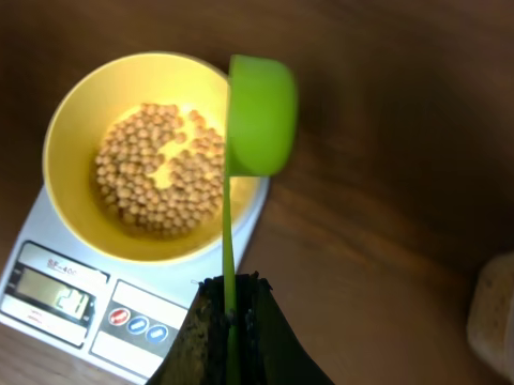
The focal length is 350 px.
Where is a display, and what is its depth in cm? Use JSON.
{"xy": [53, 293], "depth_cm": 24.3}
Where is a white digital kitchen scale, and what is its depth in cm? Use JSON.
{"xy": [101, 305], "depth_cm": 24.1}
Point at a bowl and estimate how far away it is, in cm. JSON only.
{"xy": [160, 78], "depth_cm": 21.3}
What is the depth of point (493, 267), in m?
0.246
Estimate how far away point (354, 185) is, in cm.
27.3
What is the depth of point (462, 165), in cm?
27.6
